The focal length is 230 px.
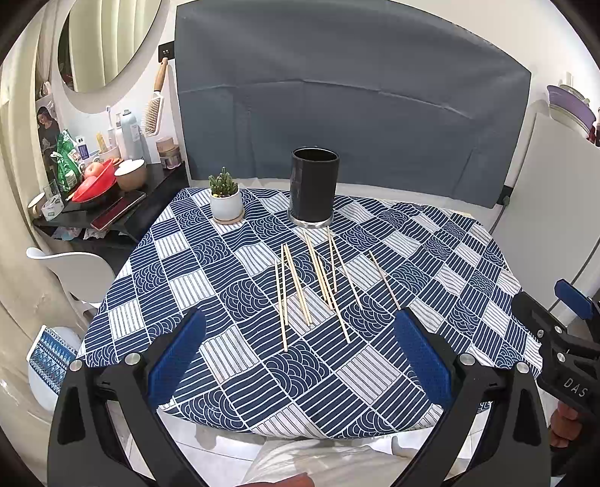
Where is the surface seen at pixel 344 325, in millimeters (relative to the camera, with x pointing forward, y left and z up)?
(354, -71, -132)

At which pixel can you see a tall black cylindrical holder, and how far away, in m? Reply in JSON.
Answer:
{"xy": [314, 187], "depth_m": 0.484}

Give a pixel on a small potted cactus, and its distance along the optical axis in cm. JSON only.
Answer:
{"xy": [225, 197], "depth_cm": 49.4}

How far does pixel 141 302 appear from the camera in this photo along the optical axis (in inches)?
13.90

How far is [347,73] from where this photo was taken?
489 millimetres

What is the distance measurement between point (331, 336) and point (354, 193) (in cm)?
51.9

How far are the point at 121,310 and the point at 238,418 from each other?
0.967 ft

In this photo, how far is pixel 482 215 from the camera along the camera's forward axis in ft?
2.415

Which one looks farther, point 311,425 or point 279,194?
point 279,194

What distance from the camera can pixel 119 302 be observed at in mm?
342

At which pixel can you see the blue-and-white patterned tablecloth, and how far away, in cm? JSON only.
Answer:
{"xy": [432, 263], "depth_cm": 46.8}

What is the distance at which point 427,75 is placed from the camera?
0.454m

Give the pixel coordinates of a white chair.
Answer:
[72,271]

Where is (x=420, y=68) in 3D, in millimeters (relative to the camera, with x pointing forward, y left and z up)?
(445, -337, 487)

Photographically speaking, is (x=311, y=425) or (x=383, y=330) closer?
(x=311, y=425)

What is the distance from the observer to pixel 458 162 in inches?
24.30

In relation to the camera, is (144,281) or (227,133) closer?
(144,281)

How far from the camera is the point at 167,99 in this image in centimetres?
53.7

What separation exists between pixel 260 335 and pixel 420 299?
30.2 cm

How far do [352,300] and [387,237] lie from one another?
21.7cm

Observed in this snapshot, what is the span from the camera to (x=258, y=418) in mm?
237

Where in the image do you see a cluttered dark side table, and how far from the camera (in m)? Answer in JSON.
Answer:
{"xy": [110, 199], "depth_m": 0.500}
